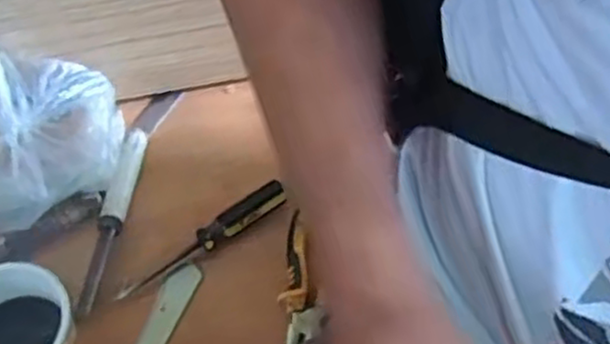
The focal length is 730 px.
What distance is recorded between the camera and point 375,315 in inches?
11.56

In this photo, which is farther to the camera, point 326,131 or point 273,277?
point 273,277

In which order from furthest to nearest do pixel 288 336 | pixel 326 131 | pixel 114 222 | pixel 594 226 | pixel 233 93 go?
pixel 233 93, pixel 114 222, pixel 288 336, pixel 326 131, pixel 594 226

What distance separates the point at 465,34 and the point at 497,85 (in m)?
0.030

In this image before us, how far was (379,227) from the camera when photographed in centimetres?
30.9

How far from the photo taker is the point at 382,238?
307 millimetres

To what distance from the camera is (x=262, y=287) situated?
58.8 centimetres

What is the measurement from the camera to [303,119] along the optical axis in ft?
1.072

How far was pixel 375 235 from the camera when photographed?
1.006ft

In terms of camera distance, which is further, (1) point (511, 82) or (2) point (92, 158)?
(2) point (92, 158)

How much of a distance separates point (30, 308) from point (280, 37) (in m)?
0.316

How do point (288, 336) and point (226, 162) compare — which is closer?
point (288, 336)

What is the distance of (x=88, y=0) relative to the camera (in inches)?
25.13

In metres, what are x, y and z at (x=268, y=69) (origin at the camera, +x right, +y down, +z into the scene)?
(-0.017, -0.047, 0.337)

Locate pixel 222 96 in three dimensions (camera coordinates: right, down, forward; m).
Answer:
(-0.082, -0.074, 0.716)

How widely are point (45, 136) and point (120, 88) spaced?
4.22 inches

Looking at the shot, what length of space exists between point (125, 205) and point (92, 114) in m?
0.086

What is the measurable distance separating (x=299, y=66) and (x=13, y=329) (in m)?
0.319

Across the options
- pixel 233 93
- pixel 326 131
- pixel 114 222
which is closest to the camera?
pixel 326 131

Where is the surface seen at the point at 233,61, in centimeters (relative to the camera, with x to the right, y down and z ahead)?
(-7.0, -10.6, 70.5)

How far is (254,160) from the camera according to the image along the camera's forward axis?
667 millimetres

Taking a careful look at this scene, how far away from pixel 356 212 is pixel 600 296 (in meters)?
0.107

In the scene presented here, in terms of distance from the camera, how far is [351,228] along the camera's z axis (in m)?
0.305
